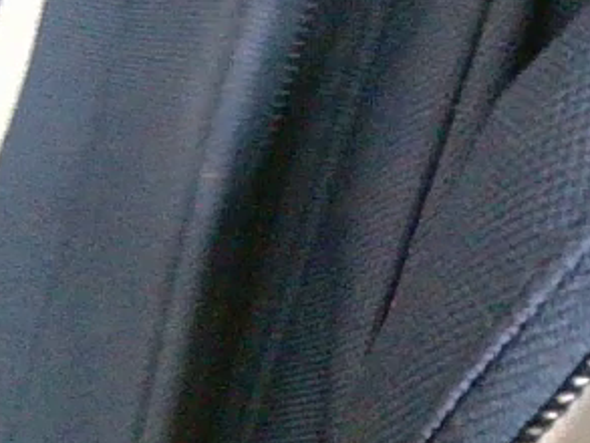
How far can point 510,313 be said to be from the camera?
60 millimetres

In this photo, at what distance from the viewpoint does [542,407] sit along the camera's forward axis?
0.058 meters

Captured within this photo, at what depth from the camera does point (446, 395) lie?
63 mm

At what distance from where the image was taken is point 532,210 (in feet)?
0.204

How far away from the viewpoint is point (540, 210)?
6.2 cm

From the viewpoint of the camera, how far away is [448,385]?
0.063m
